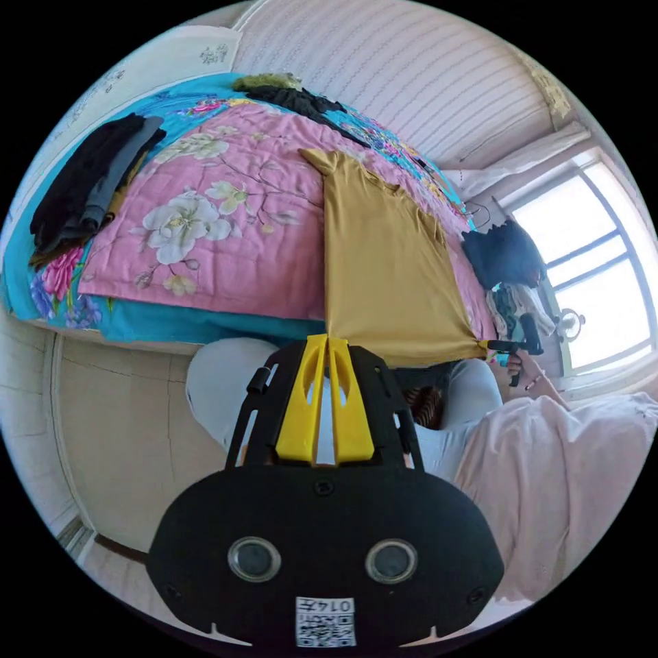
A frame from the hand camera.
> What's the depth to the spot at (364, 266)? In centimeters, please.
About 37.6 cm.
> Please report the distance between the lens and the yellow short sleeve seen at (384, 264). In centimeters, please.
Maybe 40.9 cm.
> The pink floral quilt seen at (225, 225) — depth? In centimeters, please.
Its depth is about 25.0 cm.
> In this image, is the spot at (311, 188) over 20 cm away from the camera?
Yes
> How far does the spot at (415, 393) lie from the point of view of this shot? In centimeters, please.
It's about 54.6 cm away.
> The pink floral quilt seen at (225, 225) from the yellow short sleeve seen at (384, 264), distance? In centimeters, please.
I'd say 32.7 cm.
